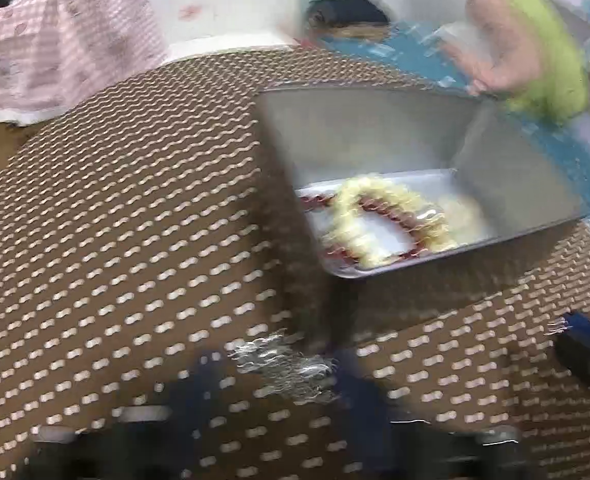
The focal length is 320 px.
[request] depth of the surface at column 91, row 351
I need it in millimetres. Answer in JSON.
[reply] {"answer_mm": 119}
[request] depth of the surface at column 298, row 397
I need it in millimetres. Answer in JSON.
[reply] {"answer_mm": 119}
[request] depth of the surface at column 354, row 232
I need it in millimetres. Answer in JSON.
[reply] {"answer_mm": 152}
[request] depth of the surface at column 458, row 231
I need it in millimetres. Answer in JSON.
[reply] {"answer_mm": 168}
